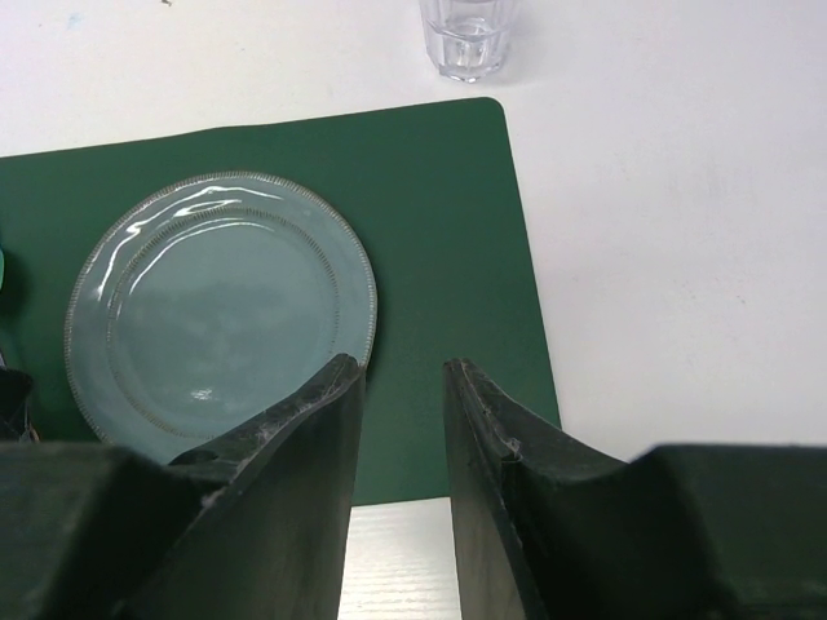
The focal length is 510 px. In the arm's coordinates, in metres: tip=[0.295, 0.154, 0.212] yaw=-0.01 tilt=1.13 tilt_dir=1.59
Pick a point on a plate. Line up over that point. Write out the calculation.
Plate: at (225, 289)
Going straight down, the gripper lands at: (423, 411)
Error right in the picture ≈ -0.144 m
Error up in the picture ≈ 0.086 m
Picture right, in the arm's axes = (cos(yaw), sin(yaw)) = (cos(-0.01), sin(-0.01)) = (1.000, -0.010)
Picture up, in the arm's axes = (-sin(yaw), cos(yaw)) = (0.010, 1.000)
Move = error right × picture right + error up × picture up = -0.144 × (1.000, -0.010) + 0.086 × (0.010, 1.000) = (-0.143, 0.087) m
Goal = tip + move = (0.295, 0.154) + (-0.143, 0.087) = (0.152, 0.241) m
Length of the move = √((-0.143)² + 0.087²) = 0.167 m
Already lined up (within 0.02 m)? 0.167 ≥ 0.02, so no
